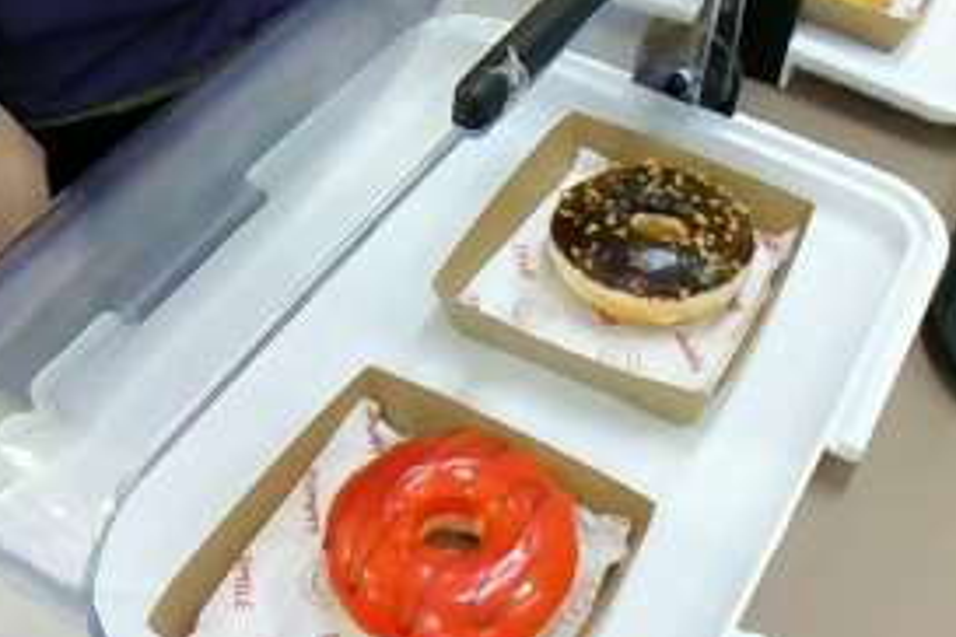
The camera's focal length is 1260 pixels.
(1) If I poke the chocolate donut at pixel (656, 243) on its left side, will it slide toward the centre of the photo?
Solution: no
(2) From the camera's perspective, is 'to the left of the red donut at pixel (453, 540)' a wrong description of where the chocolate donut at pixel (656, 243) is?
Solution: yes
